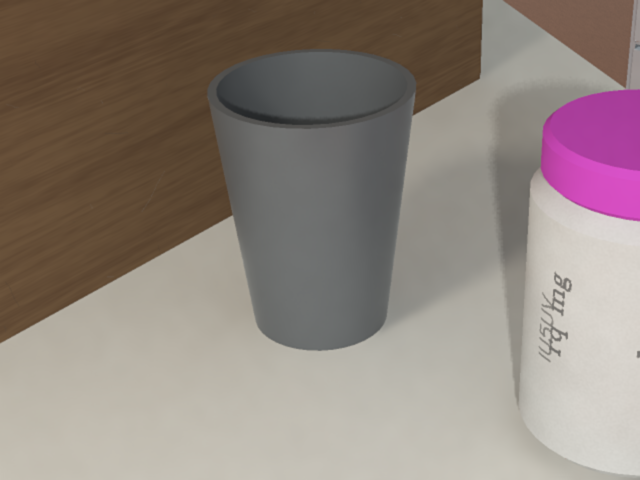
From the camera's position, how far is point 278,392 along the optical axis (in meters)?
0.42

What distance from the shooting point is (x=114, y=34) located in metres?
0.45

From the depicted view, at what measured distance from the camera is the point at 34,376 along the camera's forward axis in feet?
1.42

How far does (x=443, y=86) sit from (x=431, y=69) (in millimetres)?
17

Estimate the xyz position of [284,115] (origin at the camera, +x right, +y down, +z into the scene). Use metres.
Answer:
(-0.013, -0.046, 0.453)

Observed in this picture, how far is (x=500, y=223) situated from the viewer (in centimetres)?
51.9

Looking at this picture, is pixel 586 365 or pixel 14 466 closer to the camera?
pixel 586 365

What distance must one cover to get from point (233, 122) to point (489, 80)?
29.0cm

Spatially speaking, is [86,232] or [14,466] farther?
[86,232]

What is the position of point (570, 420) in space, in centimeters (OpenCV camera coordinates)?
(7.5, 5.4, 36.8)

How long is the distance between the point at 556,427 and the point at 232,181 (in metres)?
0.14

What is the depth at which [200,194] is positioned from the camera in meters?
0.51

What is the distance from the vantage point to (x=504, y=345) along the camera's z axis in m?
0.44

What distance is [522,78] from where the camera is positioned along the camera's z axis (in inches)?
25.93

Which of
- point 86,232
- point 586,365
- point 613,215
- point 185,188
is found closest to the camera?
point 613,215

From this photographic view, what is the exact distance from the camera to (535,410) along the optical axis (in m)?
0.38

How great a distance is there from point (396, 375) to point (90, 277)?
131mm

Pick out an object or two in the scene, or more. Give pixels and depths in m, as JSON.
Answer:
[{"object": "cup", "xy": [315, 187], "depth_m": 0.400}]
